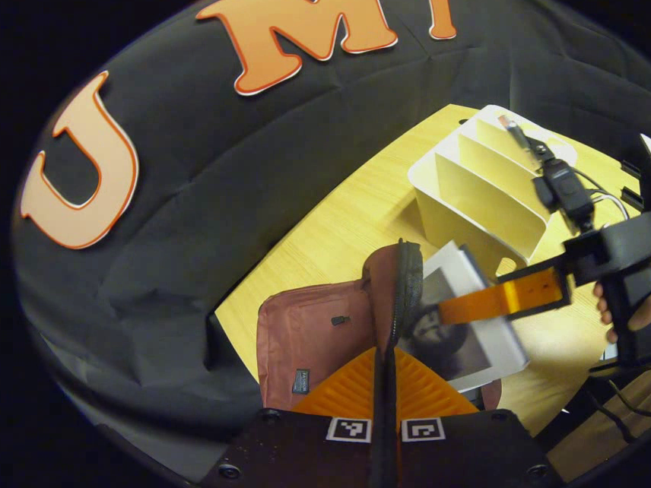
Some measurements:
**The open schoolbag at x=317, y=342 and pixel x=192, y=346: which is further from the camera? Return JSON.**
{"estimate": "pixel x=192, y=346"}

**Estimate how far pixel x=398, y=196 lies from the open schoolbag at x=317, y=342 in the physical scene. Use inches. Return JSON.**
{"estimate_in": 16.7}

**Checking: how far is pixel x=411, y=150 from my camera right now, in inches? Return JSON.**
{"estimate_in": 25.5}

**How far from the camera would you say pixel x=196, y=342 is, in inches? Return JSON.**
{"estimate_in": 19.5}

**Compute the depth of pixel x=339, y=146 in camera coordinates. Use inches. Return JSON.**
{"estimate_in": 21.1}

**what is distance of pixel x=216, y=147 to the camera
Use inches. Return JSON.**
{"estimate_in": 13.8}

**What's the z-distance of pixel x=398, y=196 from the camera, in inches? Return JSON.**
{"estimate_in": 22.5}

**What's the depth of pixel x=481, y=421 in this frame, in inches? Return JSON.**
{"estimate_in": 1.9}

